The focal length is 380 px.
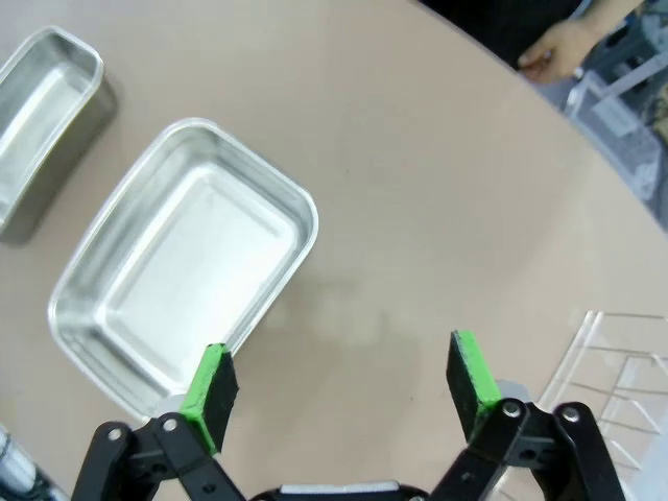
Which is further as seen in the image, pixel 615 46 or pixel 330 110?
pixel 615 46

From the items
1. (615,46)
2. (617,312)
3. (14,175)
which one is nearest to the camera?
(14,175)

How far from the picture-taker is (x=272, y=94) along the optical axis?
29.8 cm

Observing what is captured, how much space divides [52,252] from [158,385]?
14.9 centimetres

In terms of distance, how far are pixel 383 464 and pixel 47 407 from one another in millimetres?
297

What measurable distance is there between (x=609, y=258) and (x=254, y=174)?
0.351m

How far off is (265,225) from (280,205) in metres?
0.020

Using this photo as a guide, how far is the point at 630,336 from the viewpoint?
1.022ft

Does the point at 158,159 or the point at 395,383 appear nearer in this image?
the point at 158,159

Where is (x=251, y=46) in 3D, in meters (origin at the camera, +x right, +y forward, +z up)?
(-0.074, 0.300, 0.193)

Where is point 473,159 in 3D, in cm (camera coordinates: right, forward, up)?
(12.3, 31.1, 8.8)

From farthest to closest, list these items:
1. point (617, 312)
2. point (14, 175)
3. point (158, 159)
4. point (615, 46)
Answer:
point (615, 46) → point (617, 312) → point (14, 175) → point (158, 159)

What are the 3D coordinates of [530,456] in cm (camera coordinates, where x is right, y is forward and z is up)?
(5.5, 8.5, -5.4)

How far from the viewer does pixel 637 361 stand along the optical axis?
12.17 inches

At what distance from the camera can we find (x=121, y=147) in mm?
280

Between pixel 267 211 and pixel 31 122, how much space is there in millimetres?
267

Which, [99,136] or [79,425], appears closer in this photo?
[79,425]

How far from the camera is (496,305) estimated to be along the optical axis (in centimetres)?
29.9

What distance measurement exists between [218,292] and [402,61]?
0.260 m

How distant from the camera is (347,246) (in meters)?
0.291

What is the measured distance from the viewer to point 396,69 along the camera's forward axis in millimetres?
313

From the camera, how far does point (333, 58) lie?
30.7 cm

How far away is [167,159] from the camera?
25.3cm
